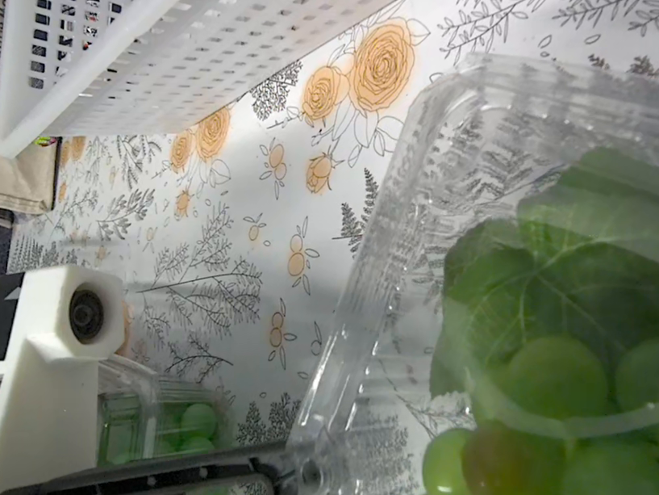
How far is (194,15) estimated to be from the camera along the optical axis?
200 mm

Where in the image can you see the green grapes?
[611,493]

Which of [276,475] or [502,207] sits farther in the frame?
[502,207]

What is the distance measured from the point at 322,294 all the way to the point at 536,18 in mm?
142

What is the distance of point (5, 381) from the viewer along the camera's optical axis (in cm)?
18.0

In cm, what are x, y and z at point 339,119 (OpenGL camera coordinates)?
(0.5, 5.9, -26.4)

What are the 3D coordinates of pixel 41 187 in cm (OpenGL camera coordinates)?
(-30.3, 6.0, -57.9)

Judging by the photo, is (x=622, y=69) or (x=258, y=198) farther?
(x=258, y=198)

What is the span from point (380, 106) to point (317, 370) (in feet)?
0.379

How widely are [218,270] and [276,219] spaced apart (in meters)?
0.060

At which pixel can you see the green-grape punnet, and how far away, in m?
(485, 114), 0.203 m

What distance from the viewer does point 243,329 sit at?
0.302 m

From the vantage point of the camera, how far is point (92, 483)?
15.7 cm

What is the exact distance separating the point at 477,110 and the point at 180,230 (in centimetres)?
22.9

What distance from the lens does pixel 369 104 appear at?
9.86 inches

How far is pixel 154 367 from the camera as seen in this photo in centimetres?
37.0

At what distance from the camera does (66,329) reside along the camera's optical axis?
0.188 metres

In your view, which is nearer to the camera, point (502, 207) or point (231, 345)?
point (502, 207)

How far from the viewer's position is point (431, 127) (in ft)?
0.724
